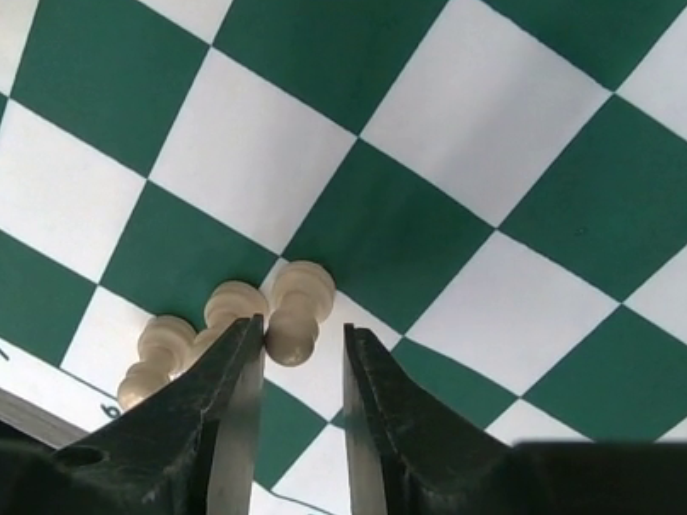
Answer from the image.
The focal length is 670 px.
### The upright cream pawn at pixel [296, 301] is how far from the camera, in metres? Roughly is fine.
0.15 m

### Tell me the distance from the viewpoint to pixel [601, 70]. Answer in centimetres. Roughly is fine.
13 cm

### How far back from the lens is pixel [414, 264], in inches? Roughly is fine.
6 in

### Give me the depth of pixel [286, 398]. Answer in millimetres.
187 mm

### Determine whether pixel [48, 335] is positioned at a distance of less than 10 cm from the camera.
nope

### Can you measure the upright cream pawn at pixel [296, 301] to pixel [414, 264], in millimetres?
30 mm

